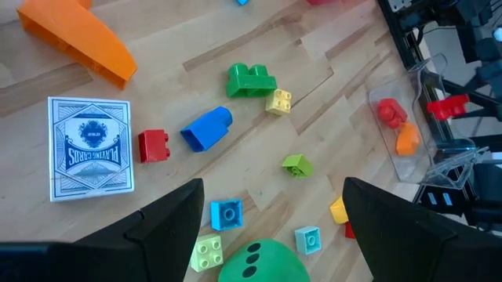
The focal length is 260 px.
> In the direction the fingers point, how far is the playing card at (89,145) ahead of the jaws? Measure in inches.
4.7 inches
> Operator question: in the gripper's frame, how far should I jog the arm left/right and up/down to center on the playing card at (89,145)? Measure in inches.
6.3 inches left, 1.0 inches down
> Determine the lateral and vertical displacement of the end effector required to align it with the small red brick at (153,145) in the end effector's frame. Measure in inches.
4.3 inches left, 1.3 inches down
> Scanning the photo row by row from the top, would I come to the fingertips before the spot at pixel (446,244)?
yes
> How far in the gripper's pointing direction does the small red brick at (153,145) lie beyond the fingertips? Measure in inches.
5.5 inches
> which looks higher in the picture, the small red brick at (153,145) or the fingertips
the small red brick at (153,145)
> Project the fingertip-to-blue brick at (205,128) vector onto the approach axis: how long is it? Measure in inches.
7.0 inches
